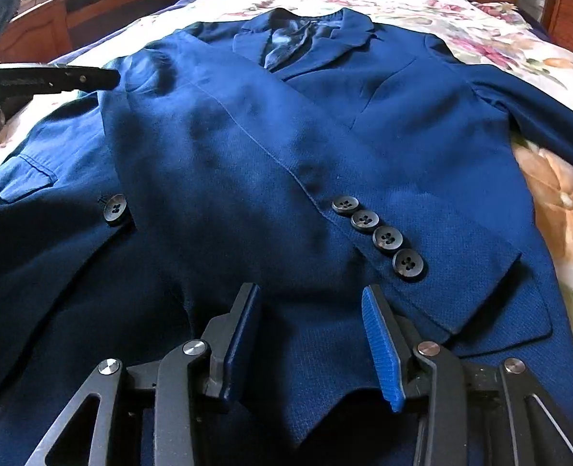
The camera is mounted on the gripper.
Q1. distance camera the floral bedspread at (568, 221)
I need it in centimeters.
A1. 14.3 centimeters.

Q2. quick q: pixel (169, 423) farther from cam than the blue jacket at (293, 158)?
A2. No

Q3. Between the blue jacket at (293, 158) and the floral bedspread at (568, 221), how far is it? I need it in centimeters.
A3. Straight line: 20.6 centimeters.

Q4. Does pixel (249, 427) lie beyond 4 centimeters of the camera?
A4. Yes

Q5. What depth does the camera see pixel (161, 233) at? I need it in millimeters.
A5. Close to 132 millimeters.

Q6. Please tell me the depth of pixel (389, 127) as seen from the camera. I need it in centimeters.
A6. Roughly 19.5 centimeters from the viewpoint.

